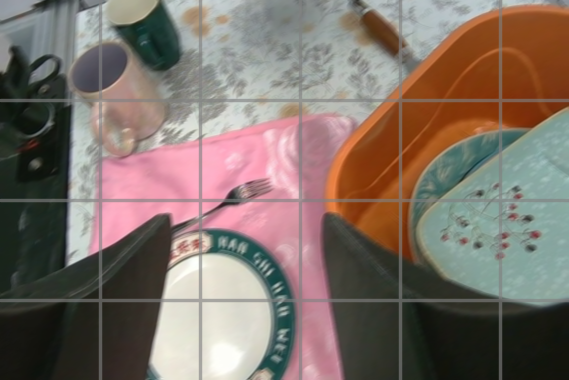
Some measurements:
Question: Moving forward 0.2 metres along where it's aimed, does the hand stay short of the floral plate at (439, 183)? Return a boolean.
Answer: false

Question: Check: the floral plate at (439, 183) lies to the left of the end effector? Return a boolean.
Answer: false

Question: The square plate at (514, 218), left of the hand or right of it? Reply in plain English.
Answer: Should be right.

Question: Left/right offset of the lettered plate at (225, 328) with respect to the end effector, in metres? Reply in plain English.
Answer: It's 0.025 metres to the left.

